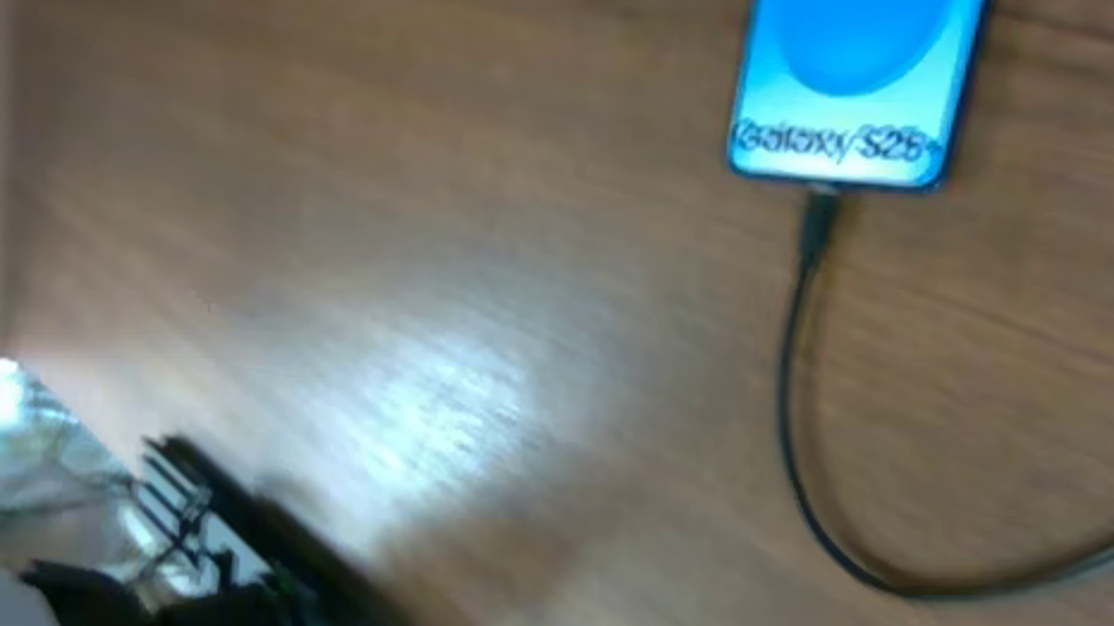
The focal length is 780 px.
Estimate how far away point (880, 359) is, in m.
0.256
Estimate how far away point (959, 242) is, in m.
0.238
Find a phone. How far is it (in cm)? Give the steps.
Pixel: (854, 65)
Edges: (744, 65), (963, 90)
Size in pixels = √((963 - 744)² + (90 - 65)²) = 220 px
Real size ≈ 7.3 cm
Depth = focal length · real size / size in pixels = 780 · 7.3 / 220 = 25.9 cm
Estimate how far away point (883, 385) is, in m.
0.256
